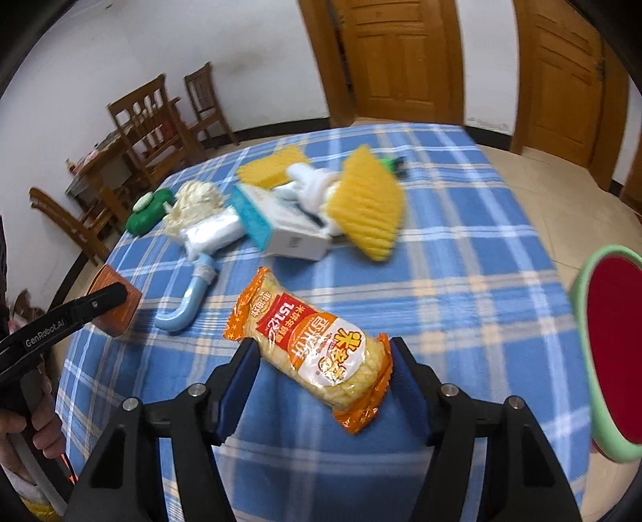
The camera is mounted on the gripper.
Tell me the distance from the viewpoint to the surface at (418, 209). Approximately 18.9 centimeters.
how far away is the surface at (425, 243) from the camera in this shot 16.7 centimeters.
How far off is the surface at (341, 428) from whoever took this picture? Approximately 11.1 centimeters.
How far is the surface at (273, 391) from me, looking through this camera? It's roughly 13.1 centimeters from the lens.
